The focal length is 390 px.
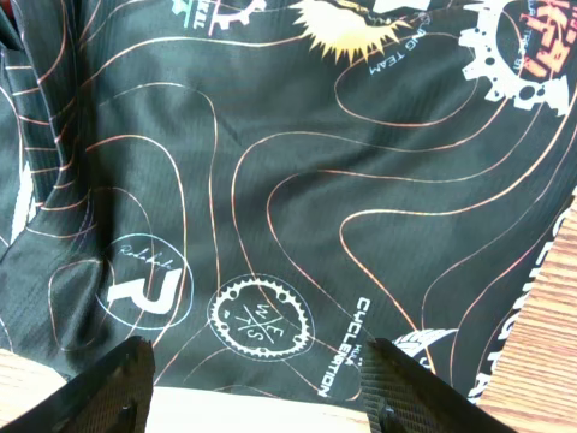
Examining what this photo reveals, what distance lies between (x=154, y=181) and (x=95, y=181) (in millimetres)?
25

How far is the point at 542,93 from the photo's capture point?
131 millimetres

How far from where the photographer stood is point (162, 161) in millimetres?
148

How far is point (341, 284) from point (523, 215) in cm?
6.7

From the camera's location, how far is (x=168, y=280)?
16.2 cm

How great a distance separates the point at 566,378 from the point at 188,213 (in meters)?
0.189

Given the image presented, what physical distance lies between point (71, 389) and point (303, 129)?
106 mm

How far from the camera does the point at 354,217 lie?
0.145 meters

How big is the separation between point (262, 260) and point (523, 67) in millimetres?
110

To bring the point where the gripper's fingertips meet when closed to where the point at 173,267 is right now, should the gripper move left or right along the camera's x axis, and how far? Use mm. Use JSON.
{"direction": "left", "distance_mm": 40}

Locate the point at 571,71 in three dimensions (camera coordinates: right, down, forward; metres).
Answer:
(0.089, -0.046, 0.130)

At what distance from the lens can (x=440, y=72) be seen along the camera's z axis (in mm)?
128

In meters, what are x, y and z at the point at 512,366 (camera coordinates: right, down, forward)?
(0.105, 0.070, 0.191)

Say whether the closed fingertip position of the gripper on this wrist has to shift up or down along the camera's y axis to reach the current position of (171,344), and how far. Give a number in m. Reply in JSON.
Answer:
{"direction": "down", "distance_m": 0.024}

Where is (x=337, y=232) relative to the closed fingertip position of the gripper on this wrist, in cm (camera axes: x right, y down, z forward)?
(2.6, -2.8, 5.3)

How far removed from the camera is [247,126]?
141mm

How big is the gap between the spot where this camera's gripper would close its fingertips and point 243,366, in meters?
0.088

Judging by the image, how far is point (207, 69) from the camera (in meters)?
0.137

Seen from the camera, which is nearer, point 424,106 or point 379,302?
point 424,106

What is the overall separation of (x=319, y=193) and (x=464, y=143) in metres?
0.051

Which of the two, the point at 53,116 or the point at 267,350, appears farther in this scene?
the point at 267,350

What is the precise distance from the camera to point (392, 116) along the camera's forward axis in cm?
13.3

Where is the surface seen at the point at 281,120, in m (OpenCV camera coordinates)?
(-0.003, -0.034, 0.139)

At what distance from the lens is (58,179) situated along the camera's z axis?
13.6 centimetres
